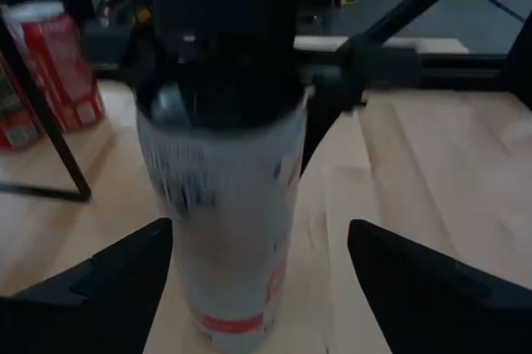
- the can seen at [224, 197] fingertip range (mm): 19
